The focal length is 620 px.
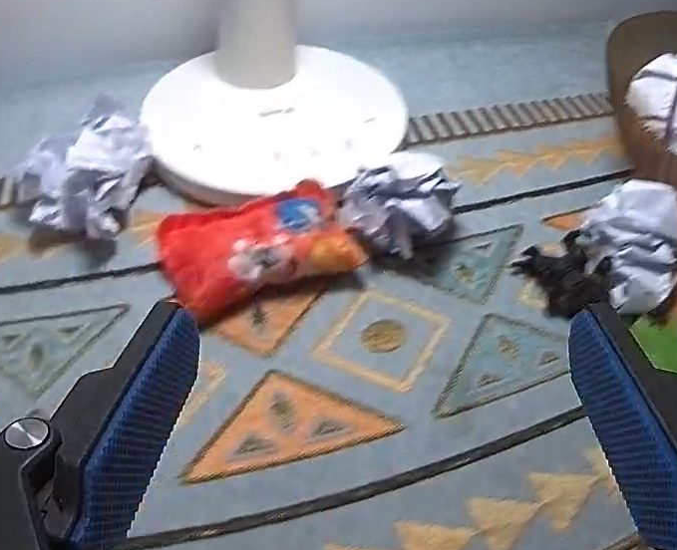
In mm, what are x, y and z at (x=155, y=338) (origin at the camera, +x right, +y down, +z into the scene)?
(-32, 12, 103)

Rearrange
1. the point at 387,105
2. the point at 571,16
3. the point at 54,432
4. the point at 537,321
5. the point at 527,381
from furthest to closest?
the point at 571,16 → the point at 387,105 → the point at 537,321 → the point at 527,381 → the point at 54,432

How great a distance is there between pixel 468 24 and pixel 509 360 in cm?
30.5

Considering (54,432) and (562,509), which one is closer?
(54,432)

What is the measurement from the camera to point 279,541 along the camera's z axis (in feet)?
0.653

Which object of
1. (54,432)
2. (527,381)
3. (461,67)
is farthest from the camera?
(461,67)

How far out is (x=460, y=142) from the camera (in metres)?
0.358

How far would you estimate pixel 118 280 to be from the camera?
27.2 centimetres

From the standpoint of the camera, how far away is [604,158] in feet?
1.170

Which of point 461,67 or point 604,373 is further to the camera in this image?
point 461,67

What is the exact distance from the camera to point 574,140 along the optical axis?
368 millimetres

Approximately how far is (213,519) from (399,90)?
0.973 feet

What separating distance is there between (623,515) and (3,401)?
24.5cm

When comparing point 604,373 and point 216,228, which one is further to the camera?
point 216,228

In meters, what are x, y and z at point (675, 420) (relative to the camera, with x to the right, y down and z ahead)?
(0.048, 0.024, 0.079)

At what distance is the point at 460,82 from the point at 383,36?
2.93 inches

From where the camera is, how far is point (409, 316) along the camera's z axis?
27.0 centimetres

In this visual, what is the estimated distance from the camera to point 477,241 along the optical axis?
11.89 inches

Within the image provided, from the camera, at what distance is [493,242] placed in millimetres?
303

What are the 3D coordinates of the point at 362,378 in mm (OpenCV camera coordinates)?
(9, 42, 247)

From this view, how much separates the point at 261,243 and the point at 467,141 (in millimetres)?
163

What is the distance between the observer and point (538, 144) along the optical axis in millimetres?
361

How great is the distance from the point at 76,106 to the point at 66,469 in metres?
0.343
